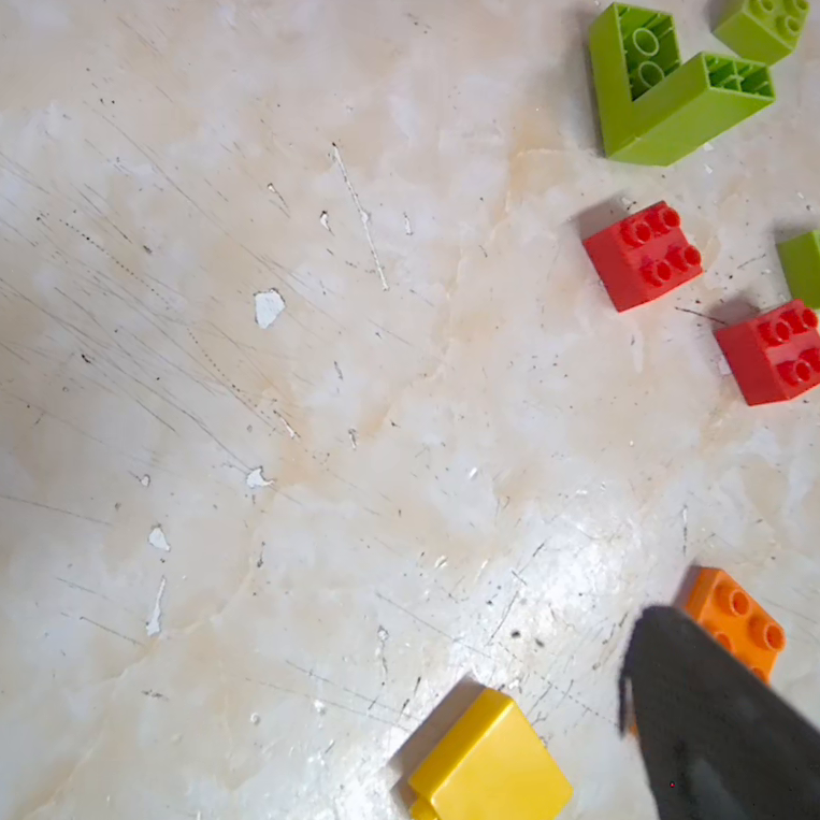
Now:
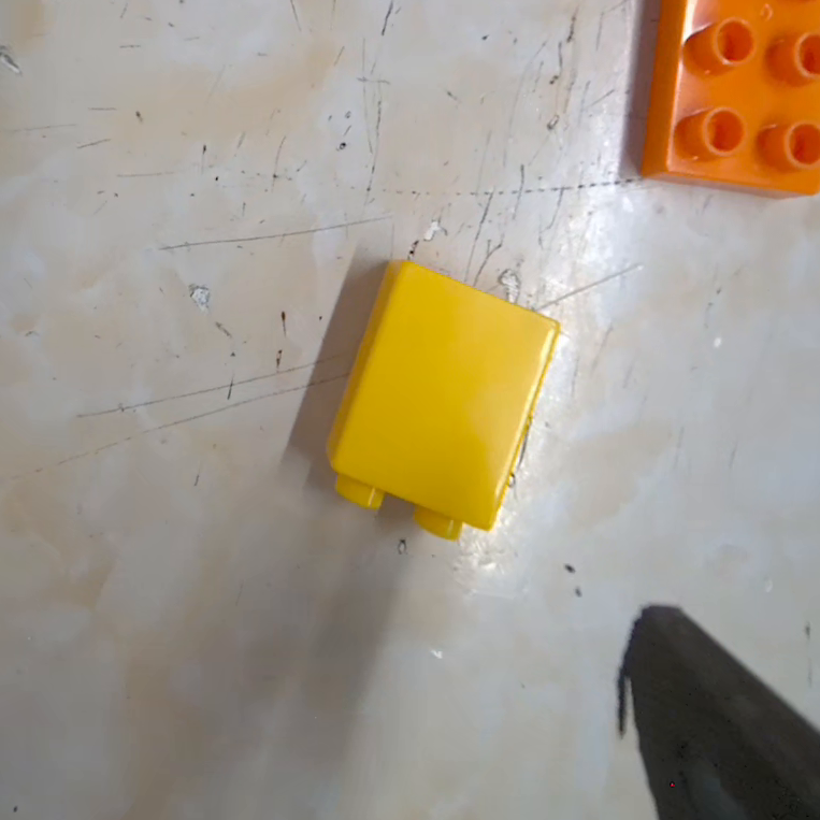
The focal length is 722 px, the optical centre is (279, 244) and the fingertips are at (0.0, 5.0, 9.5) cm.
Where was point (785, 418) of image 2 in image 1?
out of view
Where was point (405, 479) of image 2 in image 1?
out of view
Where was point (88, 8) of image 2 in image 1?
[402, 440]
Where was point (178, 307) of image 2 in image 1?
[367, 634]
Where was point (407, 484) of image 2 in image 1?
out of view
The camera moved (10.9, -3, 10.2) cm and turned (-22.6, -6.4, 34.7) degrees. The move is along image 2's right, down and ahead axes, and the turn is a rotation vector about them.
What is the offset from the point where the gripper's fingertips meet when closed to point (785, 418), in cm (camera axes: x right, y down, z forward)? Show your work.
Match in image 1: out of view, so can't triangulate
Estimated depth ≈ 14.9 cm
Right of the camera ≈ 10.4 cm
Down from the camera ≈ 3.4 cm
Offset = (right, down, depth) - fingertips = (10.4, 3.4, 14.9) - (0.0, 5.0, 9.5) = (10.4, -1.6, 5.4) cm
Would the fingertips close on that exact spot? no
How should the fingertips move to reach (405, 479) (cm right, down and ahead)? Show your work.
Match in image 1: out of view, so can't triangulate
Estimated depth ≈ 13.1 cm
Right of the camera ≈ 2.3 cm
Down from the camera ≈ 4.0 cm
Offset = (right, down, depth) - fingertips = (2.3, 4.0, 13.1) - (0.0, 5.0, 9.5) = (2.3, -1.0, 3.6) cm
Would the fingertips close on that exact spot? no
